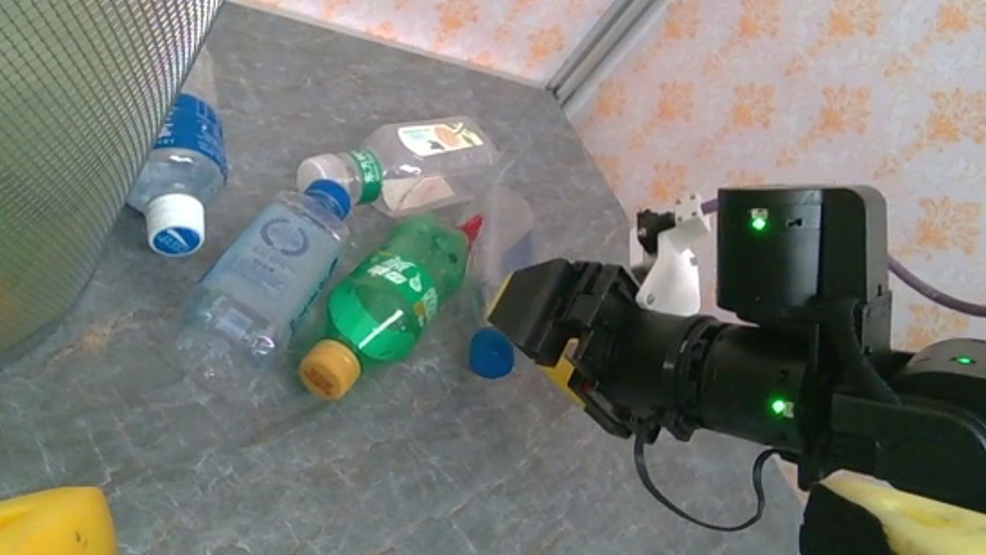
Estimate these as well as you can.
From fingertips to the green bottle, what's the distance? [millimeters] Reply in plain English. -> I estimate 323 mm.
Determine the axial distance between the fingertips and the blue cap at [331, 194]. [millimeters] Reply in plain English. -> It's 369 mm.
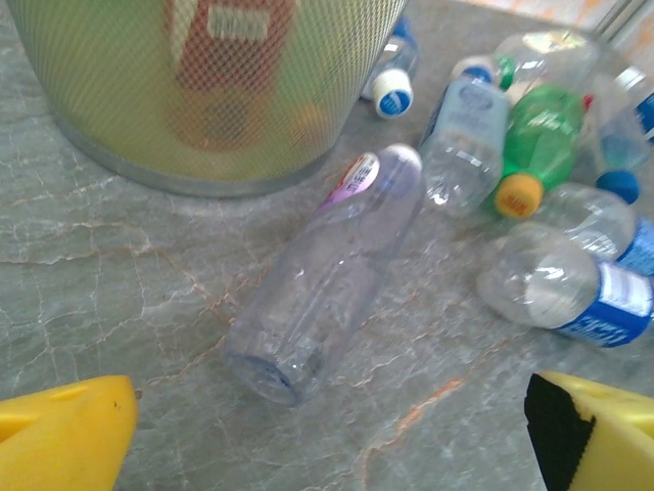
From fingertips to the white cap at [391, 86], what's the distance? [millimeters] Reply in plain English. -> I estimate 274 mm.
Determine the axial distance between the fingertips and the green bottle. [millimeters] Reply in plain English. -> It's 264 mm.
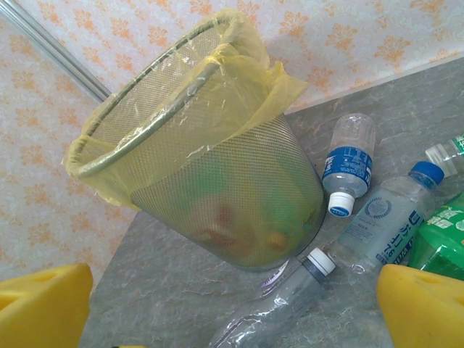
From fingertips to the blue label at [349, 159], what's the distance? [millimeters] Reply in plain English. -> I estimate 331 mm.
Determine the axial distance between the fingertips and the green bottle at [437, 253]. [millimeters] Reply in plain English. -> It's 133 mm.
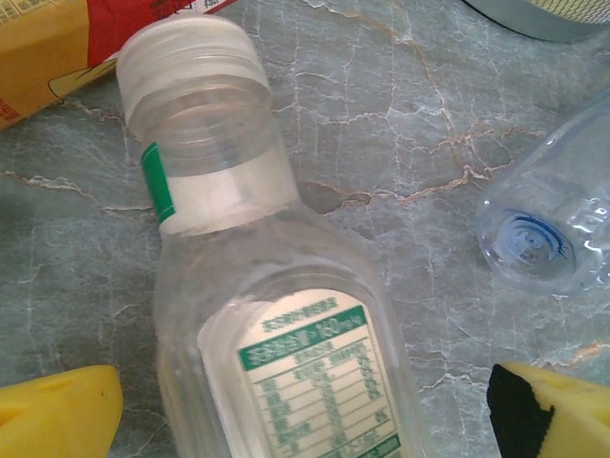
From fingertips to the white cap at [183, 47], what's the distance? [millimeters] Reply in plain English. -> I estimate 85 mm.
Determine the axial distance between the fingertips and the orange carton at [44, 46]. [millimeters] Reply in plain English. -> It's 30 mm.
